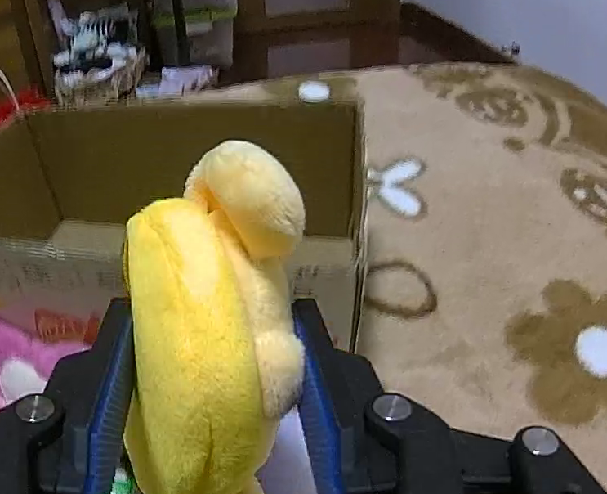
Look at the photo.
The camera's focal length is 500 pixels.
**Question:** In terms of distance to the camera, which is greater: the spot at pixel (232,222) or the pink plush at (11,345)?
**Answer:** The pink plush at (11,345) is further away.

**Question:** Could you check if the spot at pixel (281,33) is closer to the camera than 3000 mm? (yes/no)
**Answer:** Yes.

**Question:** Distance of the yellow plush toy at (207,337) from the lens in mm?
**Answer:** Roughly 93 mm from the viewpoint.

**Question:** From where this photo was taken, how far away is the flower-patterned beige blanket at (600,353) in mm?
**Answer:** 285 mm.

